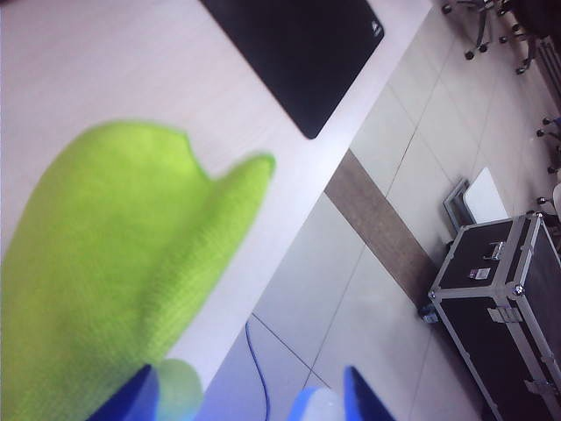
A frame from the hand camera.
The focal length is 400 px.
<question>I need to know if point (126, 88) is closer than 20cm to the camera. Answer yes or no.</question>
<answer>No.</answer>
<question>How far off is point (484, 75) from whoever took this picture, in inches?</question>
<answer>132.8in.</answer>
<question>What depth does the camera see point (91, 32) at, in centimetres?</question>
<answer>32.9cm.</answer>
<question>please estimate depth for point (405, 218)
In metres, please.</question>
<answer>2.117m.</answer>
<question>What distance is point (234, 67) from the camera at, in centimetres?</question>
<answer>42.8cm.</answer>
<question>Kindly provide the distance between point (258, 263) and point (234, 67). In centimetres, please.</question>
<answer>21.0cm.</answer>
